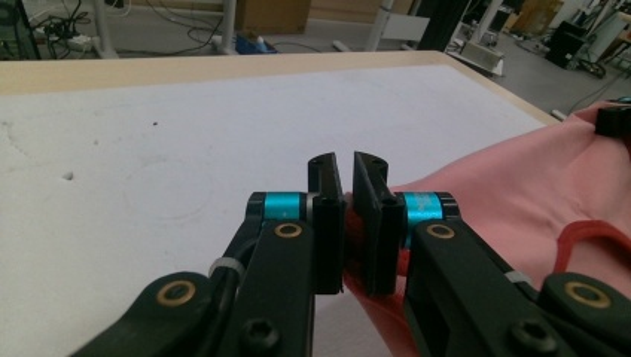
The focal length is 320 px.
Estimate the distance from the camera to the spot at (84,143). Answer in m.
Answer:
Estimated at 0.205m.
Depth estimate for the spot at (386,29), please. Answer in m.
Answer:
Close to 2.007m.
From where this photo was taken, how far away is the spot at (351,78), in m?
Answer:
That's 0.384m.
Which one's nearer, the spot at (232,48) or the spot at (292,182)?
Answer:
The nearer one is the spot at (292,182).
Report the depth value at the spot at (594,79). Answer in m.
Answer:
It's 3.843m away.
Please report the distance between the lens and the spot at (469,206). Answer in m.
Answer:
Somewhere near 0.174m.
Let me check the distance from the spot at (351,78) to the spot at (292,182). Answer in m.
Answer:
0.208m
